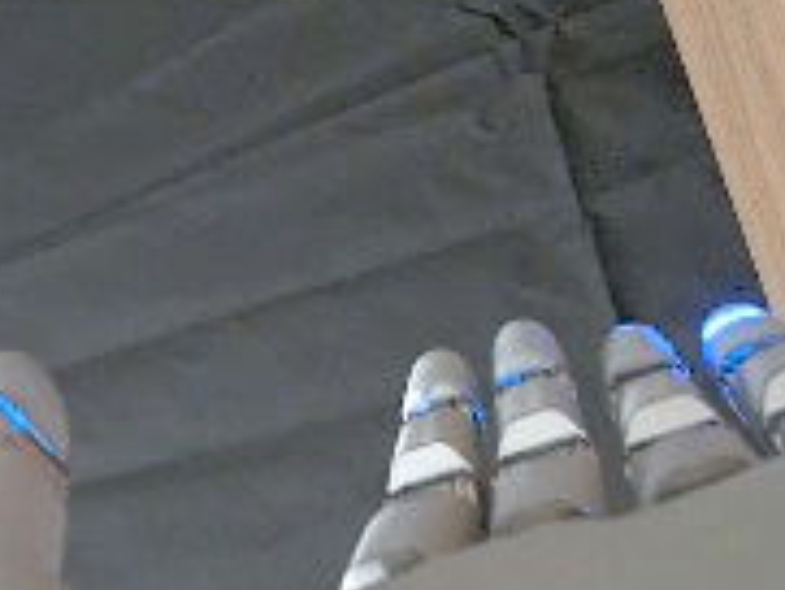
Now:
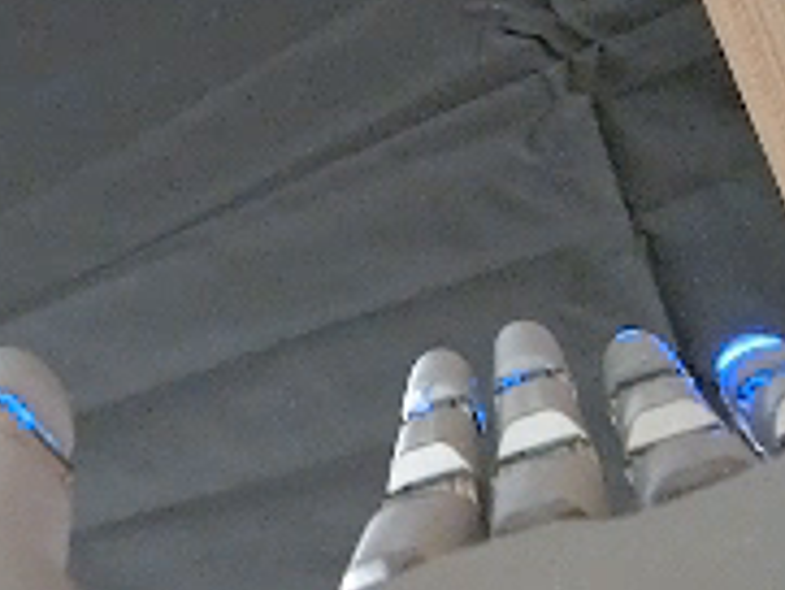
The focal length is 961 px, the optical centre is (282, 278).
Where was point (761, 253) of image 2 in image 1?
[703, 237]
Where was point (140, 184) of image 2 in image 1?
[93, 150]
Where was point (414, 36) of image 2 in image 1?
[371, 10]
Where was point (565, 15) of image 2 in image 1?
out of view
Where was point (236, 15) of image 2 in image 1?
out of view
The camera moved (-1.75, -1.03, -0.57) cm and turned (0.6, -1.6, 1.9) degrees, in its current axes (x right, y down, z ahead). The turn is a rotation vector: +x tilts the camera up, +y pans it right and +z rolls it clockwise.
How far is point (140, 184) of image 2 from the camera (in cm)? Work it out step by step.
Same point in image 1: (93, 150)
Lens distortion: small, but non-square pixels can throw off triangulation
Estimated depth ≈ 75.6 cm
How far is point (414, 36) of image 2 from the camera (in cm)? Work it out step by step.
Same point in image 1: (371, 10)
Lens distortion: small, but non-square pixels can throw off triangulation
Estimated depth ≈ 67.0 cm
